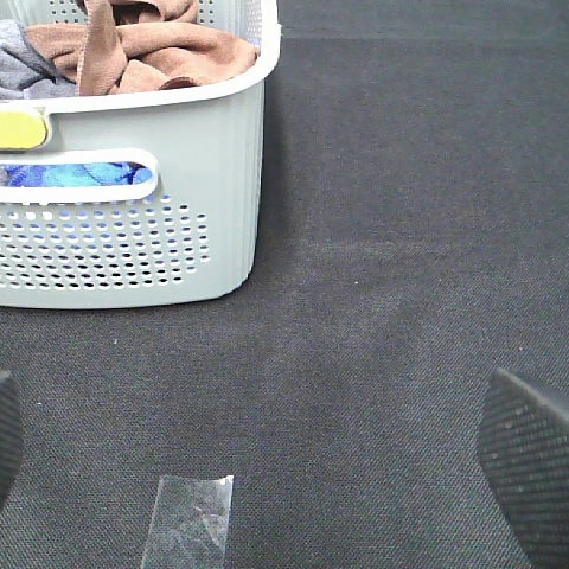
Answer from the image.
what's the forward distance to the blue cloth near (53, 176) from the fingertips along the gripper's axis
About 0.297 metres, forward only.
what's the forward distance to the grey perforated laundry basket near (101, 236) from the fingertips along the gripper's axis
About 0.249 metres, forward only.
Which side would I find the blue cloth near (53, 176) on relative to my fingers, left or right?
Looks like left.
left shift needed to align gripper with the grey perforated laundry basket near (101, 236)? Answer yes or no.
Yes.
